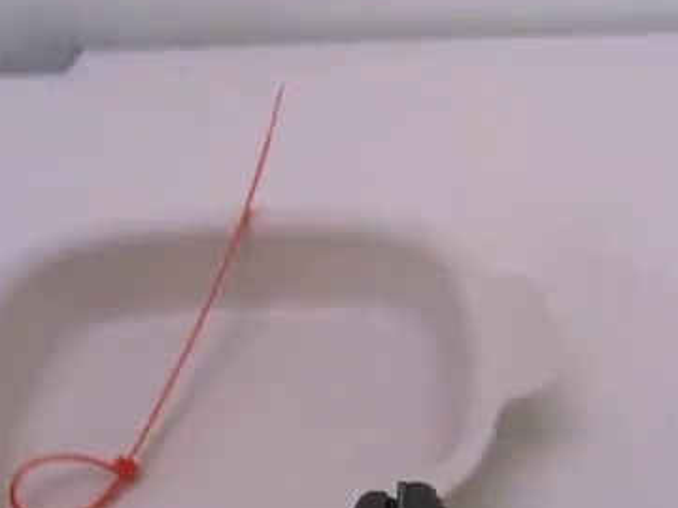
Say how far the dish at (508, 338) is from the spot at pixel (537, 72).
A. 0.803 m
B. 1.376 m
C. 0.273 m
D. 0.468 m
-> C
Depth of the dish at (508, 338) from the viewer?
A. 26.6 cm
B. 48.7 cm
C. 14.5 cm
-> A
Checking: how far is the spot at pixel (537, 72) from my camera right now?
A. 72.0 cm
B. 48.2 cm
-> B
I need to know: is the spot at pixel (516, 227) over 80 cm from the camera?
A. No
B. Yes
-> A
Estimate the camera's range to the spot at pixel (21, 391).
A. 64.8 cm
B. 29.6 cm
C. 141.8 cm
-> B
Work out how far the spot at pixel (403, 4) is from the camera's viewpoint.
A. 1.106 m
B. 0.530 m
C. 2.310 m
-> B
